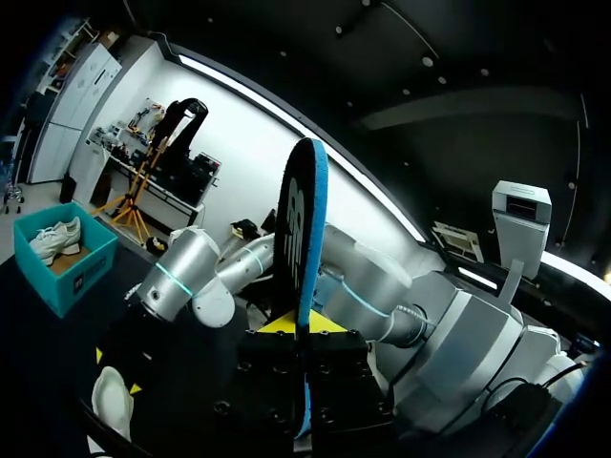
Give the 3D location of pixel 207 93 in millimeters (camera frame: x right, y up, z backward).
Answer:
(-1518, 2205, -2347)

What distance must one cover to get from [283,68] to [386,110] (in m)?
1.702

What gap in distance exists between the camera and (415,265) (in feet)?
15.990

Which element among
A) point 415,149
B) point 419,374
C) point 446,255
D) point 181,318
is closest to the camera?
point 419,374

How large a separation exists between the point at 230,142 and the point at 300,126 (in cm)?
107.8

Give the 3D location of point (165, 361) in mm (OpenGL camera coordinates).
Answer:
(-388, -358, -381)

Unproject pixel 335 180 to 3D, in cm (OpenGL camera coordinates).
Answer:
(56.5, 94.7, -349.7)

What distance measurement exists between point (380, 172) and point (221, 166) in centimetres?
268.6

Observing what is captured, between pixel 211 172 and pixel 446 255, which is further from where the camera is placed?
pixel 446 255

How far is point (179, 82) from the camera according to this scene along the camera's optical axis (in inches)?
82.38

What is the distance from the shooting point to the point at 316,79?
8.083 ft

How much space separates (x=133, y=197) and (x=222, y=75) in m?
2.108

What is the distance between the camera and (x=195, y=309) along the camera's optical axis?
1.077 ft

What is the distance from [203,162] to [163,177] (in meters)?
0.598

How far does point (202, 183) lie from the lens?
232.4cm

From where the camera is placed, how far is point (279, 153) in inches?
118.59

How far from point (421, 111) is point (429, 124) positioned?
675mm

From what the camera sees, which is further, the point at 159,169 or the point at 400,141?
the point at 400,141

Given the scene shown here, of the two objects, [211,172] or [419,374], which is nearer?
[419,374]

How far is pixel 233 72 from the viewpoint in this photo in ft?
6.753

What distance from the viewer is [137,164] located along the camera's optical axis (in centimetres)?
189.8

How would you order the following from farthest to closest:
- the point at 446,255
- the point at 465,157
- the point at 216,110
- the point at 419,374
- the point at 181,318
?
the point at 446,255, the point at 216,110, the point at 465,157, the point at 181,318, the point at 419,374

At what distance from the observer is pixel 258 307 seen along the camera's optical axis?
2557 mm
